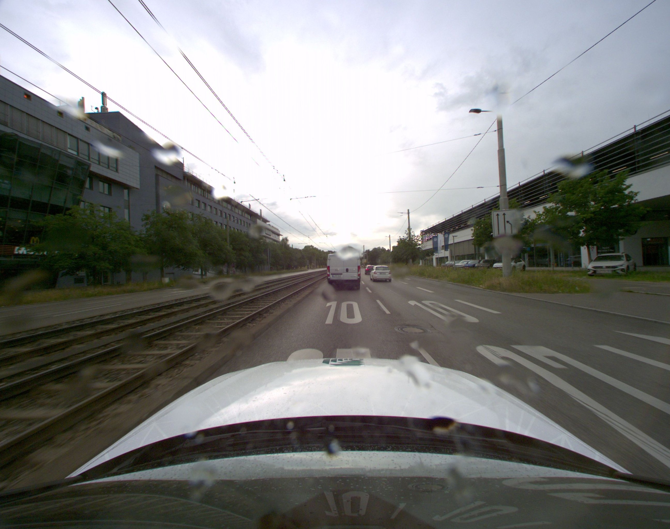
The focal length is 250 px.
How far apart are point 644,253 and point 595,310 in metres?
32.2

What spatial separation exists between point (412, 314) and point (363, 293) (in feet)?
18.9

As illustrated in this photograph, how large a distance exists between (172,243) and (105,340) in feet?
92.9

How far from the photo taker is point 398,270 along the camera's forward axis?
144 ft

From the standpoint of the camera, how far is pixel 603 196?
58.6 feet

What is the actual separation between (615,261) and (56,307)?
33086 millimetres

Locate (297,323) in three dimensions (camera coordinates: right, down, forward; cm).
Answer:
(-111, 157, 663)

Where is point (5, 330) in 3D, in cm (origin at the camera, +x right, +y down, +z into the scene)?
(-970, 193, 728)

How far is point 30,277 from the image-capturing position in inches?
1145

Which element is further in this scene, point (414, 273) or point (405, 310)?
point (414, 273)

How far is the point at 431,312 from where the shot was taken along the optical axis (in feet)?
25.7

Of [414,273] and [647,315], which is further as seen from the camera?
[414,273]

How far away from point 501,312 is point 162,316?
420 inches

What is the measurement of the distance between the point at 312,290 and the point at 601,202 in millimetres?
21036

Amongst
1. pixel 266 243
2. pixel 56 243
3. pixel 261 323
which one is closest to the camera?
pixel 261 323

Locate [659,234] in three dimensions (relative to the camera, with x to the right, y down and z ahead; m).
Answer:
(34.65, -3.07, 27.17)

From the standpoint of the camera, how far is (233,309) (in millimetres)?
9362

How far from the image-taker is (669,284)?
1079cm

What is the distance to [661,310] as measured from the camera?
7223 mm

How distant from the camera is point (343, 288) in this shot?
1568 cm

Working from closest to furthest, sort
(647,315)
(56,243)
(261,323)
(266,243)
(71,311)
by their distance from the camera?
(261,323) < (647,315) < (71,311) < (56,243) < (266,243)

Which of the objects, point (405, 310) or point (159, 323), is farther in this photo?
point (405, 310)

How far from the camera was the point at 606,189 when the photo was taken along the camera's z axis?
1812 centimetres
